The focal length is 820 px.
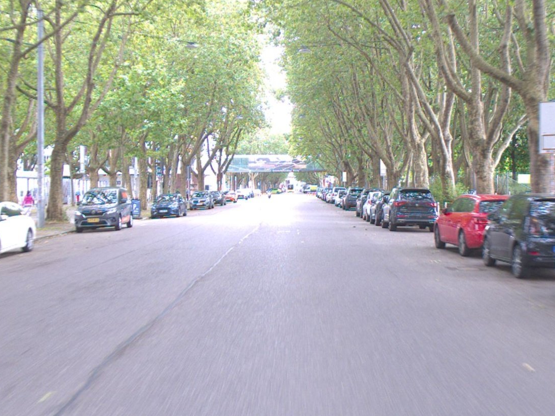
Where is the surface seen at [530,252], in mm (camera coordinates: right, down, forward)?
(4433, 736, 14128)

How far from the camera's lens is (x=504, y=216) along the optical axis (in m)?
16.2

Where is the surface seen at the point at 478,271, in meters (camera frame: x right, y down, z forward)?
(3.81, 1.15, 15.41)

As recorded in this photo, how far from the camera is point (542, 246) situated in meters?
14.1

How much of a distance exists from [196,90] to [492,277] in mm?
49351

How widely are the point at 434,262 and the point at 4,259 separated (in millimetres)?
10974

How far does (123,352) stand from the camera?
26.0 ft

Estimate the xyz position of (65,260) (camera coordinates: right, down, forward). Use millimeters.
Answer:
(-5043, 1184, 19812)

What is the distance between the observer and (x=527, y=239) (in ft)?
47.2

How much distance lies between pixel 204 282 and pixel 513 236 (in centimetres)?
579

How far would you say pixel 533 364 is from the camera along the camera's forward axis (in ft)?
23.0

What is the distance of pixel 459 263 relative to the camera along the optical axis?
17.2 meters

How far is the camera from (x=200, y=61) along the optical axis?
56.0 meters

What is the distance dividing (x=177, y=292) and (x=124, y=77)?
38780 millimetres

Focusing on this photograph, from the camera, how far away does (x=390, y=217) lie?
1268 inches

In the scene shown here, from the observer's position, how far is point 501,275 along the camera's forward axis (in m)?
14.7
